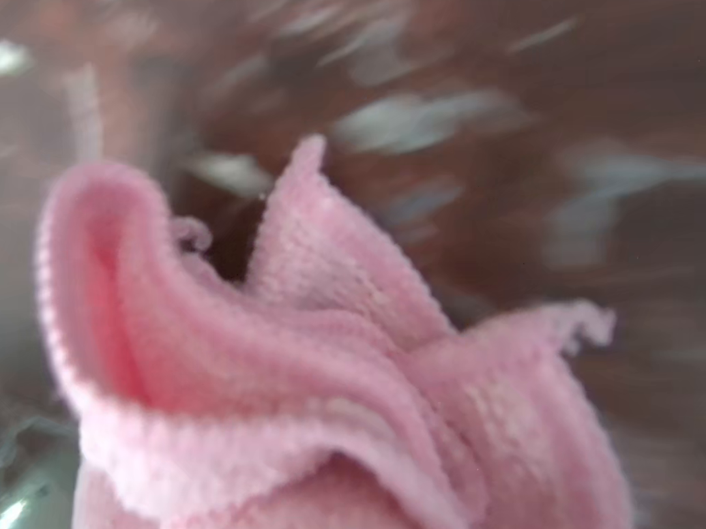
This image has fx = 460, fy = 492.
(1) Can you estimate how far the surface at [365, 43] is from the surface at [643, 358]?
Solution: 2.3 in
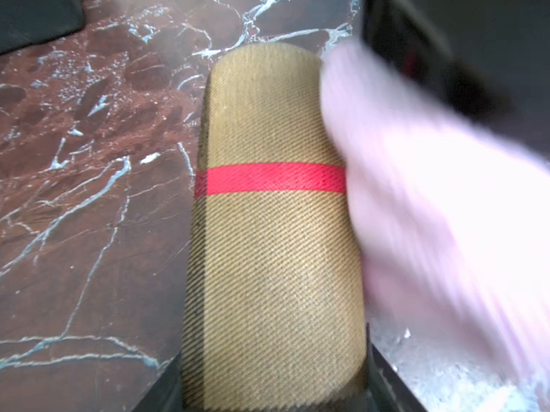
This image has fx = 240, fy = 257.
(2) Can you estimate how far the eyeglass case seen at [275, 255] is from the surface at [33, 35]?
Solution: 9.5 in
